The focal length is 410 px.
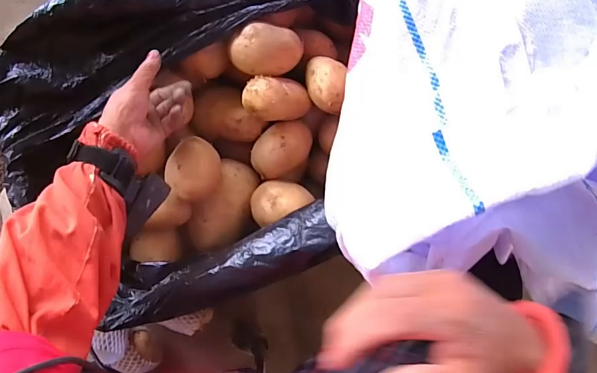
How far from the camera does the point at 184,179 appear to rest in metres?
0.443

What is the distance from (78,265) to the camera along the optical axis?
0.269 metres

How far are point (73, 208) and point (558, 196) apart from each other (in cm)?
39.9

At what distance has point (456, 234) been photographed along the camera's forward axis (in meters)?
0.339

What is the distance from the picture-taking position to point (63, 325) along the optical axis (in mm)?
238

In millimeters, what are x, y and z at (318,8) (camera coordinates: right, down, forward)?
(38, -251, 546)

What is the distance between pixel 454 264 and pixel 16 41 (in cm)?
52.7

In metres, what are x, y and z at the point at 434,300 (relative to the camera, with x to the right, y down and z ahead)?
(0.067, 0.052, 0.185)

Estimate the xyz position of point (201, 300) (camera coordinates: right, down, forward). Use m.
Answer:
(-0.100, 0.120, 0.412)

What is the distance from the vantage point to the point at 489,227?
0.320 meters

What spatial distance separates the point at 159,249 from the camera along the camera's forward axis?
20.08 inches

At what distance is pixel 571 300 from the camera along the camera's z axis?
8.99 inches

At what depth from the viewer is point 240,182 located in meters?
0.518

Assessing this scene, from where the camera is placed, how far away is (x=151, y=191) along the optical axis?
387 millimetres
